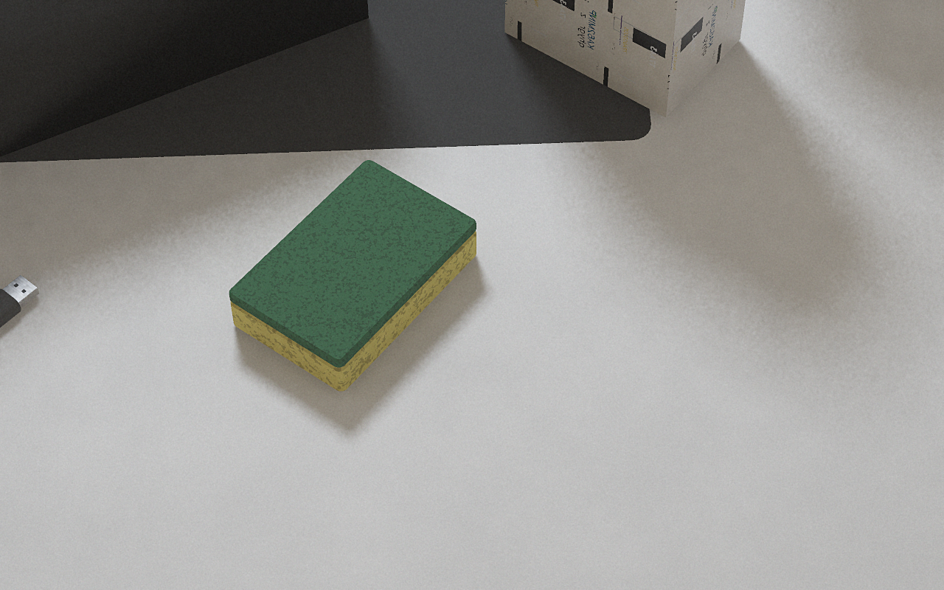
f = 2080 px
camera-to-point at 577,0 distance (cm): 101.8
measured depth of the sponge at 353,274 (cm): 94.4
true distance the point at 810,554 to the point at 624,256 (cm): 17.8
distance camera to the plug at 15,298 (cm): 96.0
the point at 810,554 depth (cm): 88.1
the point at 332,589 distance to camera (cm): 87.2
